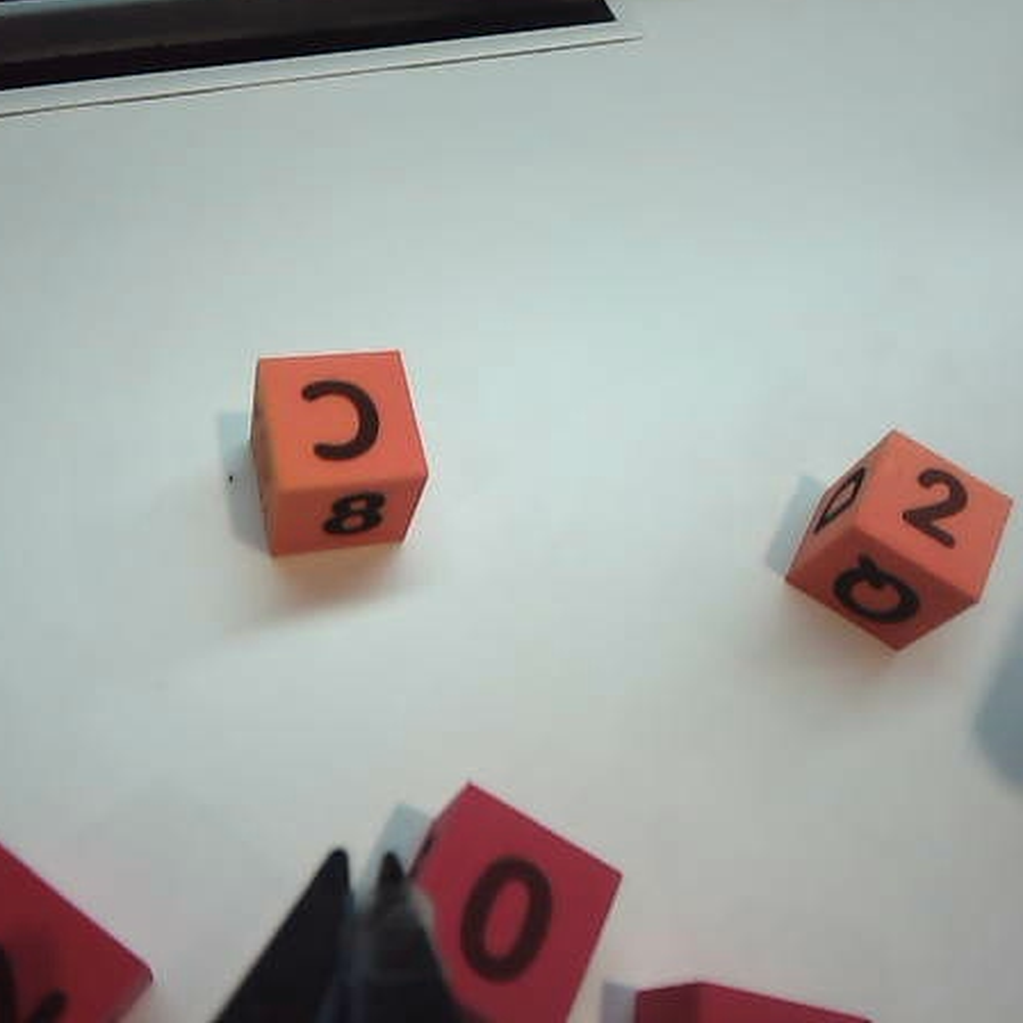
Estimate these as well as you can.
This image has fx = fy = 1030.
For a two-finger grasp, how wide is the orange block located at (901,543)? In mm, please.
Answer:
Around 67 mm across.
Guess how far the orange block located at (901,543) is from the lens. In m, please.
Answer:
Roughly 0.368 m from the viewpoint.
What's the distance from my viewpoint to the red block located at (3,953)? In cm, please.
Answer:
25.2 cm or so.
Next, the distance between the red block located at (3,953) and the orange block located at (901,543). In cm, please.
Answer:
My estimate is 30.5 cm.
